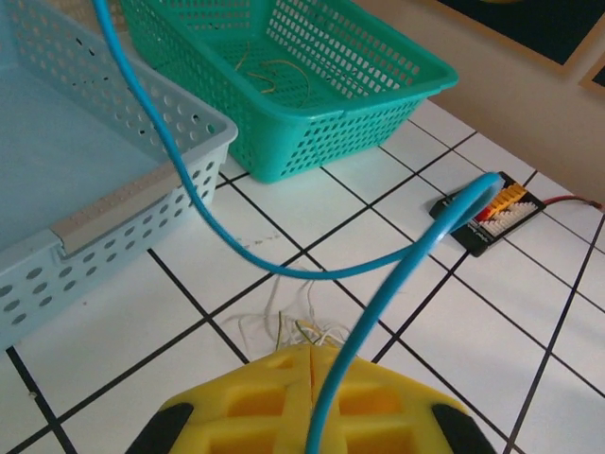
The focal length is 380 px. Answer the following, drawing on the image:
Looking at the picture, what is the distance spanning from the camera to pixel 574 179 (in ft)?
1.820

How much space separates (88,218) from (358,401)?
16.9 cm

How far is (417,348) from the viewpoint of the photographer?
0.929ft

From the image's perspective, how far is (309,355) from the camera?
0.084 metres

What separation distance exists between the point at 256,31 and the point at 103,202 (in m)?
0.463

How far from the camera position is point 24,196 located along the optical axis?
280 millimetres

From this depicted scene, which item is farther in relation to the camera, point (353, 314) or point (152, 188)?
point (353, 314)

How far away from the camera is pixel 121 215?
0.664ft

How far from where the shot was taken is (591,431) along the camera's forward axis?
273mm

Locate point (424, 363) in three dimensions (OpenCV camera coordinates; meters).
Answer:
(0.093, 0.100, 0.277)

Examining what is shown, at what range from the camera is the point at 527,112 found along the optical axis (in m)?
0.563

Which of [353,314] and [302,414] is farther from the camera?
[353,314]

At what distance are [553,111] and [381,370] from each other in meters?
0.616

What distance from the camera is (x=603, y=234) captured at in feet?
1.509

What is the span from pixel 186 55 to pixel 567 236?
0.458 meters

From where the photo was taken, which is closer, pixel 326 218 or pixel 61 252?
pixel 61 252

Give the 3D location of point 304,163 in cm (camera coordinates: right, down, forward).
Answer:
(0.4, -6.3, 35.7)

